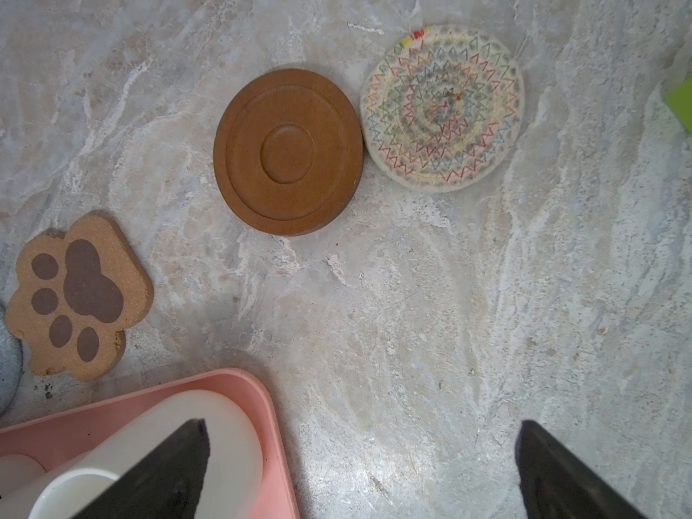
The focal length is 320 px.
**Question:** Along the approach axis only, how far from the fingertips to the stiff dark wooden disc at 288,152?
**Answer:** Around 0.175 meters forward.

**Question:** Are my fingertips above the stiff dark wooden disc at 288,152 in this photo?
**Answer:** No.

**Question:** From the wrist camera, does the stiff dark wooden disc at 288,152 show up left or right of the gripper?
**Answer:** That's left.

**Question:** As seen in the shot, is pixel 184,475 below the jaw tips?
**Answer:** Yes.

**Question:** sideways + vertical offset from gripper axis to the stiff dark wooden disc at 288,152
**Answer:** Go 0.045 meters left and 0.048 meters up.

